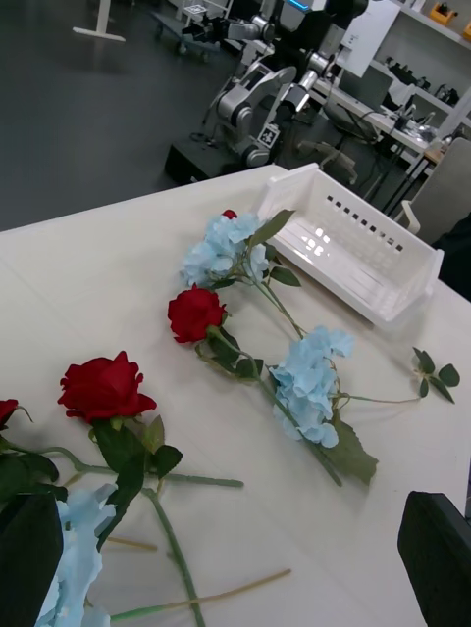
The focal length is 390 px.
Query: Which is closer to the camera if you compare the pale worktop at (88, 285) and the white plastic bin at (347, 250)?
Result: Between the pale worktop at (88, 285) and the white plastic bin at (347, 250), the one that comes first in depth is the pale worktop.
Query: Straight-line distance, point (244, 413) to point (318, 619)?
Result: A straight line from point (244, 413) to point (318, 619) would be 217 millimetres long.
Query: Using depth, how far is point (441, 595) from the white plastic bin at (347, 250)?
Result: The Euclidean distance from point (441, 595) to the white plastic bin at (347, 250) measures 897 millimetres.
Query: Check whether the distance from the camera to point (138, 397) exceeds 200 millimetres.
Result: Yes
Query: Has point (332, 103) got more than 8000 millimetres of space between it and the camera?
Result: No
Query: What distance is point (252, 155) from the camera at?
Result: The estimated depth of point (252, 155) from the camera is 2300 millimetres.
